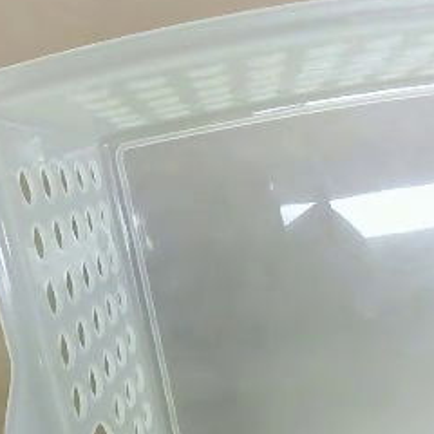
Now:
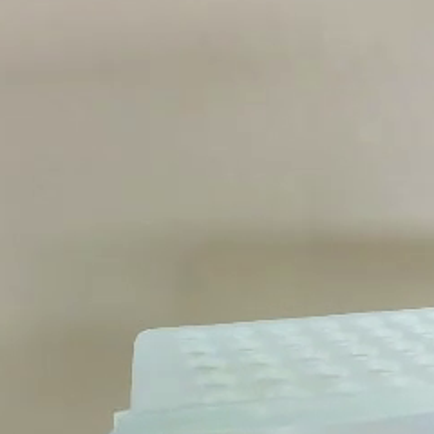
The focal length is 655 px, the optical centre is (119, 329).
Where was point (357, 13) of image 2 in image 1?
out of view
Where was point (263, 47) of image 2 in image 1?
out of view
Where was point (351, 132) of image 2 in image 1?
out of view
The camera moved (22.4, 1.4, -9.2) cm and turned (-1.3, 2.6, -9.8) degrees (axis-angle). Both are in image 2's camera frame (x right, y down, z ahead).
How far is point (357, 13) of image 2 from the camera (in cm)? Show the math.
Match in image 1: out of view, so can't triangulate
Estimated depth ≈ 20.7 cm
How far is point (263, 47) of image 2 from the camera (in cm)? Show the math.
Match in image 1: out of view, so can't triangulate
Estimated depth ≈ 21.8 cm
